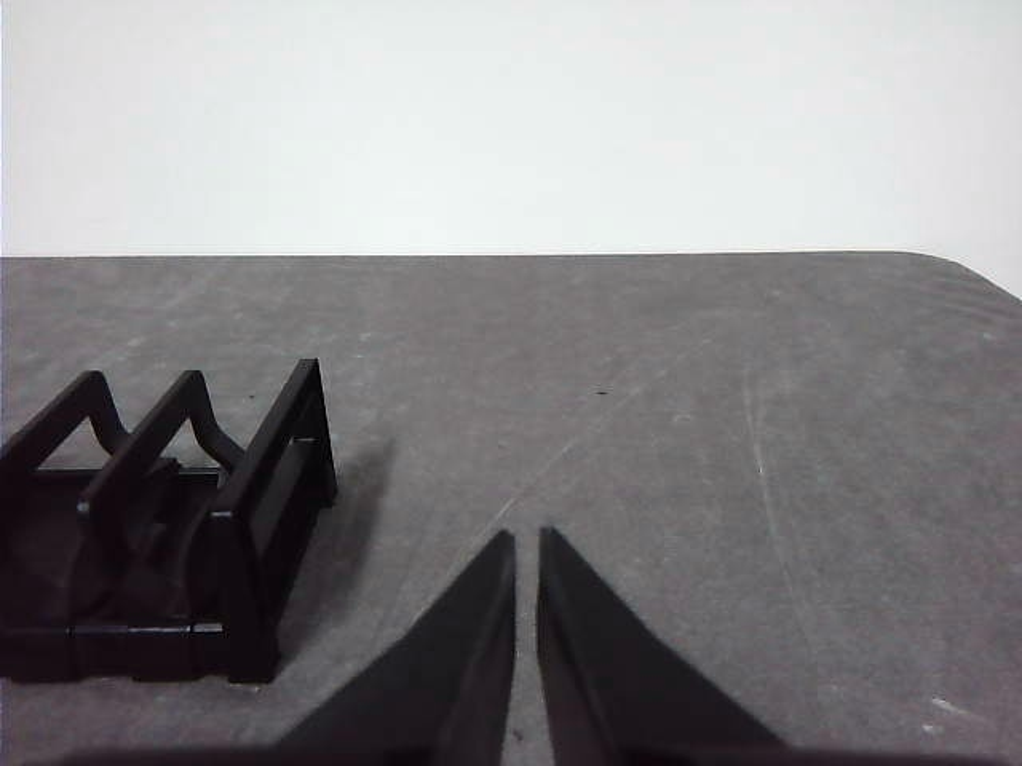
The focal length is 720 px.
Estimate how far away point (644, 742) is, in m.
0.066
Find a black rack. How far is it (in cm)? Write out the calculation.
Pixel: (147, 567)
Opposite edges: (168, 391), (168, 679)
Apparent span = 679 - 391 = 288 px
Physical span ≈ 11.5 cm
Distance from the camera = focal length · physical span / apparent span = 720 · 11.5 / 288 = 28.8 cm
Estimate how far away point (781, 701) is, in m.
0.262
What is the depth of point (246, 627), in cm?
25.8
